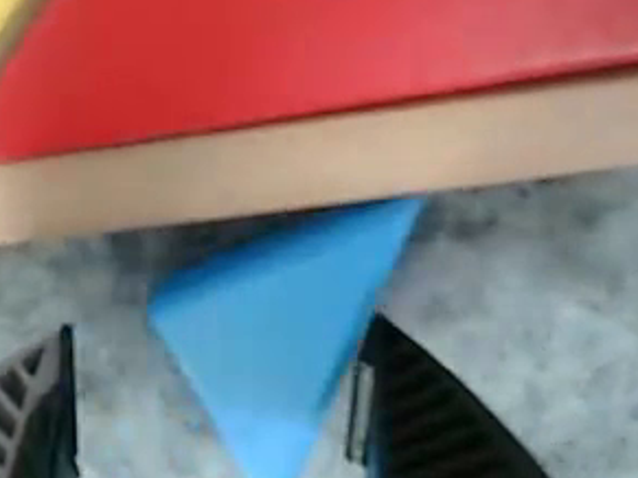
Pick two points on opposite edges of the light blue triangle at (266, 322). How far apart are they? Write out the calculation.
Real span ≈ 2.4 cm
Edges: (169, 278), (346, 359)
Apparent span = √((346 − 169)² + (359 − 278)²) = 195 px
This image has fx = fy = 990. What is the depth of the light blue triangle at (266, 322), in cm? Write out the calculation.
Distance from the camera = focal length × real span ÷ apparent span = 990 × 2.4 ÷ 195 = 12.2 cm
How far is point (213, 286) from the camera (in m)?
0.12
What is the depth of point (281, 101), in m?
0.11
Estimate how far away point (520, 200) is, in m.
0.12
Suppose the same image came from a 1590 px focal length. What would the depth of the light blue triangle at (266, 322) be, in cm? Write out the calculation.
Distance from the camera = focal length × real span ÷ apparent span = 1590 × 2.4 ÷ 195 = 19.6 cm
